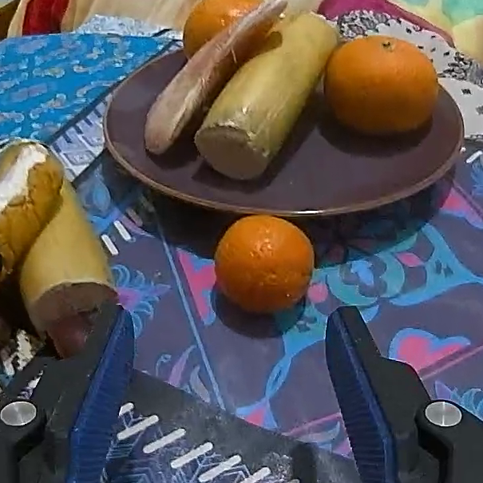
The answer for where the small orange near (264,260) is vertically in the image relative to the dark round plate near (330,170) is down.
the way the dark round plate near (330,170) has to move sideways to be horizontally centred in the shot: left.
